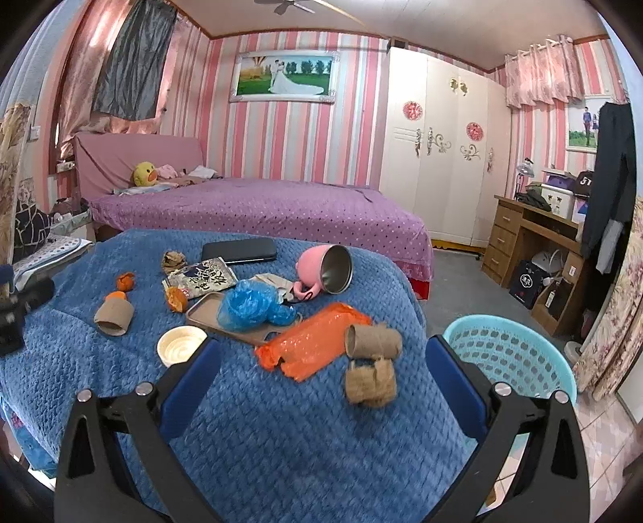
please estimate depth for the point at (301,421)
18.3 centimeters
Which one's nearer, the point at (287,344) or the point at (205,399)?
the point at (205,399)
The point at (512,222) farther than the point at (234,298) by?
132.2 centimeters
